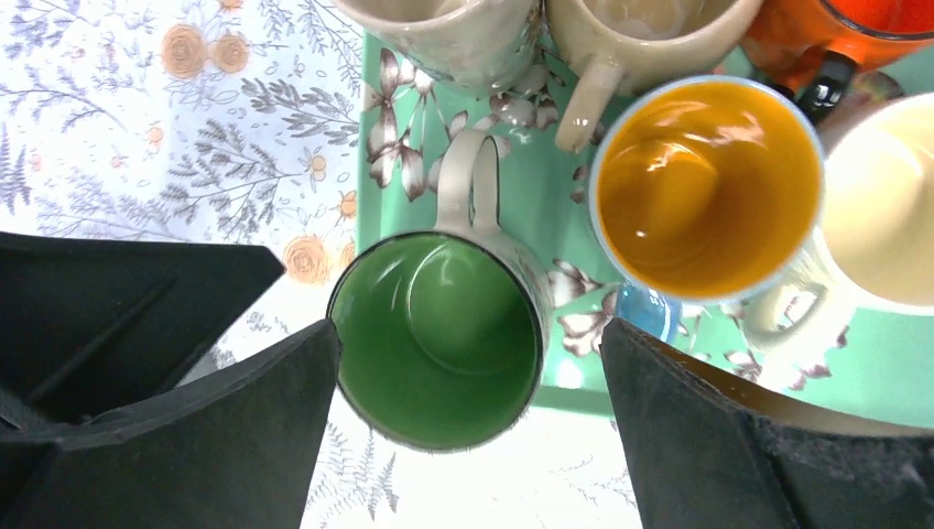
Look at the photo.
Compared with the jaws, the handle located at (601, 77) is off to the right.
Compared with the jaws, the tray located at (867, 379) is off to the right.
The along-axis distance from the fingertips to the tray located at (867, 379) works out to 1.8 inches.
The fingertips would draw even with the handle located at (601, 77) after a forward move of 4.8 inches.
